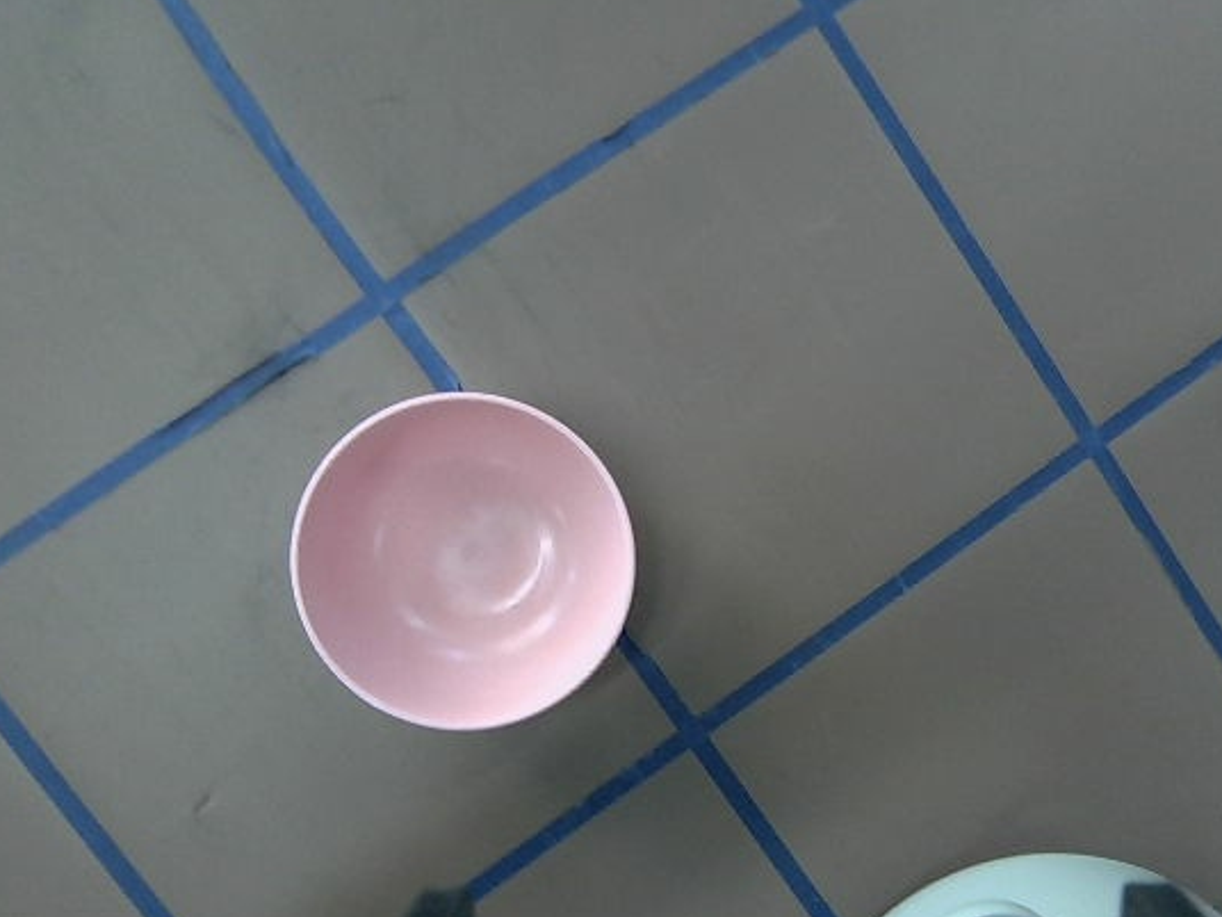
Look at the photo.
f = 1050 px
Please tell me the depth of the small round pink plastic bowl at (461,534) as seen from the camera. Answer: 18.5 in.
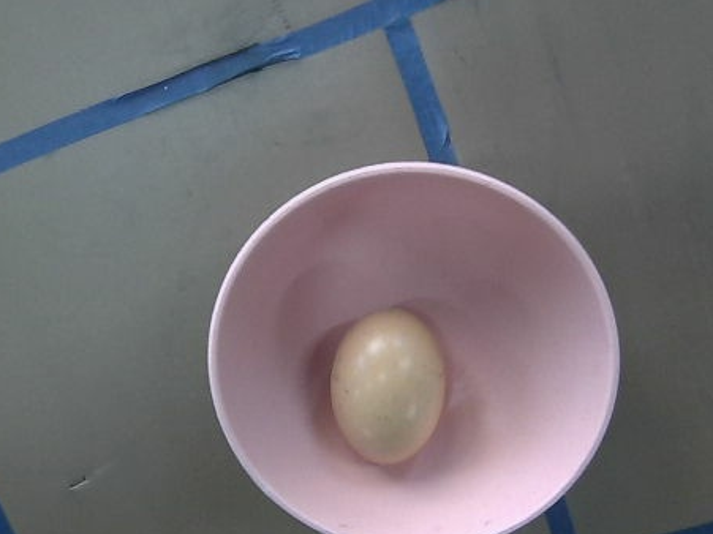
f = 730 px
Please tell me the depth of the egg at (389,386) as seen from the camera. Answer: 10.3 in.
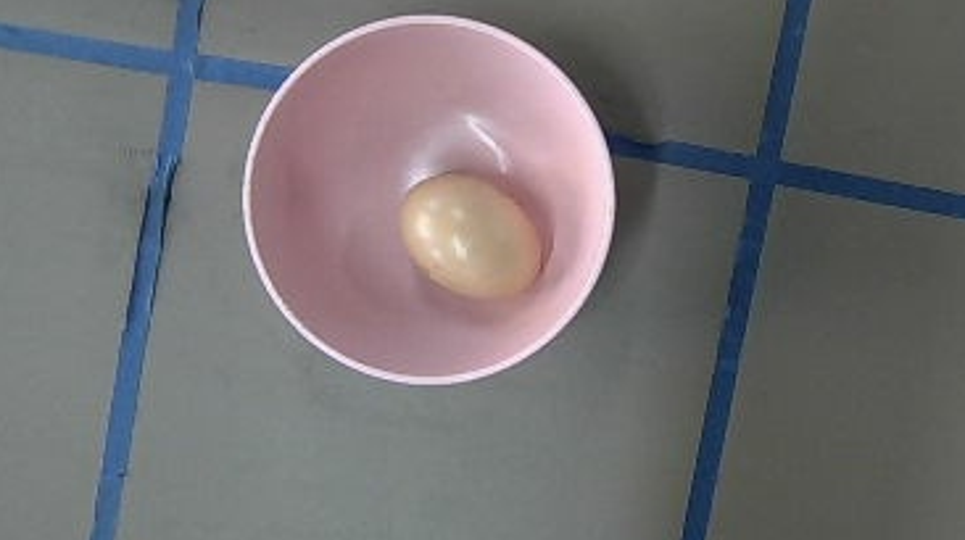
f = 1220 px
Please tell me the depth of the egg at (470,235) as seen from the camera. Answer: 18.1 in.
